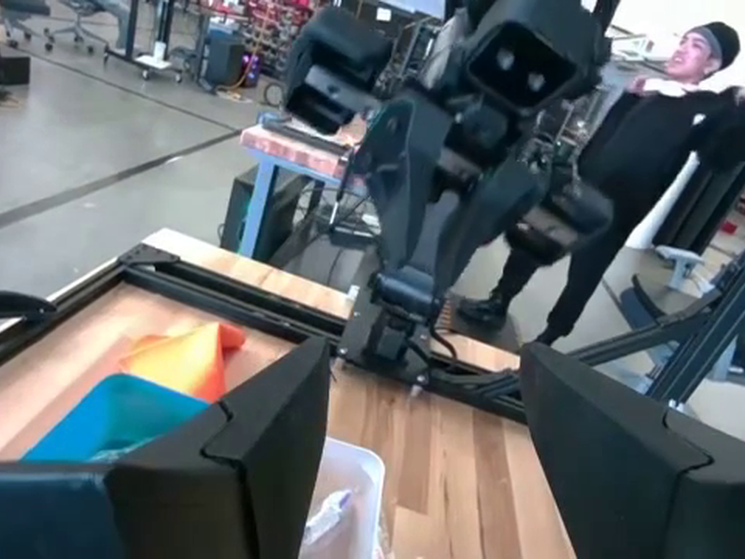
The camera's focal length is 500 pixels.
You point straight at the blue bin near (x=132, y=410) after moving twenty-three centimetres left and twenty centimetres down.
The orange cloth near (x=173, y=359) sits forty-four centimetres from the gripper's fingertips.
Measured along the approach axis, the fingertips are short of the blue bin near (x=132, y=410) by twenty-eight centimetres.
